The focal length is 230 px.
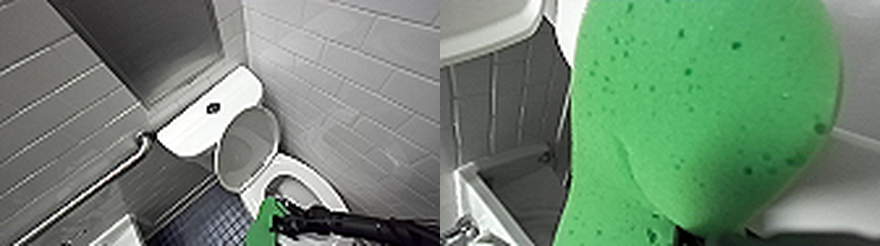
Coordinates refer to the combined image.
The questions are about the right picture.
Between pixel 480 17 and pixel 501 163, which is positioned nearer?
pixel 480 17

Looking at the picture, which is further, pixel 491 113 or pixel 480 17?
pixel 491 113

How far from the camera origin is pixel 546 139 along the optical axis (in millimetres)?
858

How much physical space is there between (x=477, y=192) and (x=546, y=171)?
293 millimetres

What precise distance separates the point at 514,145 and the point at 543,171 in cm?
18.7

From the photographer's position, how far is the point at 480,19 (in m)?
0.19

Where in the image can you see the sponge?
(703,113)

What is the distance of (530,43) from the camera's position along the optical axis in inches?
22.47

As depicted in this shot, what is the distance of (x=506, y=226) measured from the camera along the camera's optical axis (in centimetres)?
57.4

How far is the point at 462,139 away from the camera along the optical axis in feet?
1.95

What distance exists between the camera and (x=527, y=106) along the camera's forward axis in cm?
69.3

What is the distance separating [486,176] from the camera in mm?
693

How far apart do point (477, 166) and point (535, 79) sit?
30.7cm

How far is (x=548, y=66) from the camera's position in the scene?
0.66 meters

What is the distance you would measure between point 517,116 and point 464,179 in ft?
0.71

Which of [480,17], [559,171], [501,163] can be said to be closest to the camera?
[480,17]

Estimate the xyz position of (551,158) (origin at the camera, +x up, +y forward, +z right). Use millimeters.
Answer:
(-134, 916, -411)

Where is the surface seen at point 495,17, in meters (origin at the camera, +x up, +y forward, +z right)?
(0.091, 0.191, -0.133)
